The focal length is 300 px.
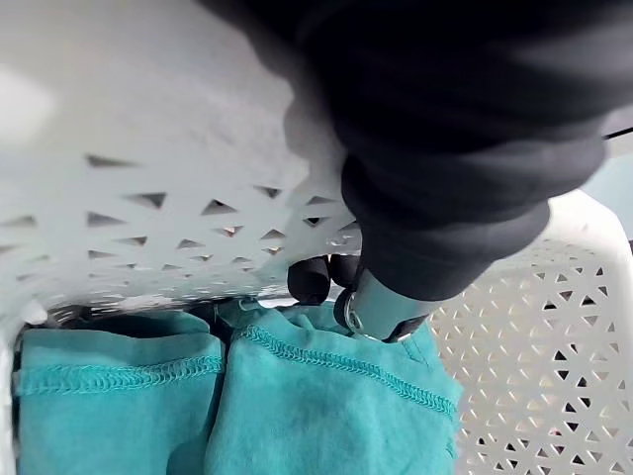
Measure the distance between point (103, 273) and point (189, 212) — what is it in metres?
0.049

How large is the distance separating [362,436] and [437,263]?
0.100 m

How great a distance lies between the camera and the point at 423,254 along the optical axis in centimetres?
7.1

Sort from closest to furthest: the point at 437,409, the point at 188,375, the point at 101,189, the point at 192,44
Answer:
the point at 192,44 < the point at 101,189 < the point at 188,375 < the point at 437,409

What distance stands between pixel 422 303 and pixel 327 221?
0.038 meters

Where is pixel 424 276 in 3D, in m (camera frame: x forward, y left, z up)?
(0.079, -0.027, -0.008)

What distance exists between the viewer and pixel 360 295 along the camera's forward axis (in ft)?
0.351

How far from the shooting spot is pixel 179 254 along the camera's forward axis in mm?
96

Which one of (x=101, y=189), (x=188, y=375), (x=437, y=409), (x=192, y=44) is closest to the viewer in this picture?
(x=192, y=44)

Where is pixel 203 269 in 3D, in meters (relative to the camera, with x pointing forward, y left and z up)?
(0.109, 0.044, -0.008)

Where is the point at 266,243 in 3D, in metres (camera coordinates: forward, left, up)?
(0.098, 0.019, 0.001)

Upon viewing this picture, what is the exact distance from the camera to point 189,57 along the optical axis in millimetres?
42

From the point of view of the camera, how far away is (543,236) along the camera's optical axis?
0.496ft

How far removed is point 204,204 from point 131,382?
98 mm

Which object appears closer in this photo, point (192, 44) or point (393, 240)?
point (192, 44)

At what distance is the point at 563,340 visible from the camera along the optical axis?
185 millimetres

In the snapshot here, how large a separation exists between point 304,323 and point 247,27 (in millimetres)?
150

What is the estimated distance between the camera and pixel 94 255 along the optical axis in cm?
8.4

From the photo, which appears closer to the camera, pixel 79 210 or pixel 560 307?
pixel 79 210

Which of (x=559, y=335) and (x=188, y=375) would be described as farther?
(x=559, y=335)

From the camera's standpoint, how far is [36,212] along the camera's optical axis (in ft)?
0.202

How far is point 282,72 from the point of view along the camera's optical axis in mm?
47

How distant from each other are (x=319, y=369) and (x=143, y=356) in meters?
0.081
